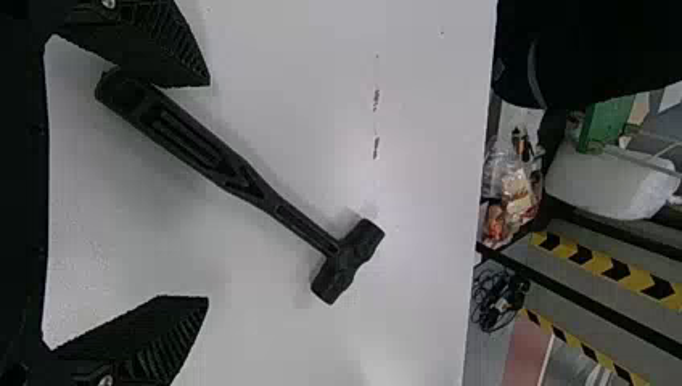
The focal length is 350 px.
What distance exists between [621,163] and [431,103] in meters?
2.05

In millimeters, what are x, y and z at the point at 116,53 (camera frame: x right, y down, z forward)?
(-89, -55, 138)

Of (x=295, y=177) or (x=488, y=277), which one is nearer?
(x=295, y=177)

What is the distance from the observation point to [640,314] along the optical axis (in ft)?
6.20

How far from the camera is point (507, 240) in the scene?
199.7 cm

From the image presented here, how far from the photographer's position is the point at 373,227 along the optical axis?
0.27 m

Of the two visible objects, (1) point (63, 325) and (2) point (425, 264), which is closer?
(1) point (63, 325)

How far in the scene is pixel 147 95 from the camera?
15.6 cm

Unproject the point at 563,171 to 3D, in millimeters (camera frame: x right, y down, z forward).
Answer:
(1291, -118, 2010)

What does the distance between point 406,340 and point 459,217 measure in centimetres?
14.9

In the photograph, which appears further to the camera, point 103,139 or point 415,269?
point 415,269

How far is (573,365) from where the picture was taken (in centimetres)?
418.8

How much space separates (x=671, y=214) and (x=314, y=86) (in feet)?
8.79

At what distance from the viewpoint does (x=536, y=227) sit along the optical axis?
2257mm

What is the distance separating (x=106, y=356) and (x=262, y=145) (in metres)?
0.13

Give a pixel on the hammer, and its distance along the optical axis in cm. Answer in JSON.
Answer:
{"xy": [232, 172], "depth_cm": 19.1}

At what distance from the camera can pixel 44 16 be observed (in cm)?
8.4

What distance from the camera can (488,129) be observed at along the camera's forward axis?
1.62 meters
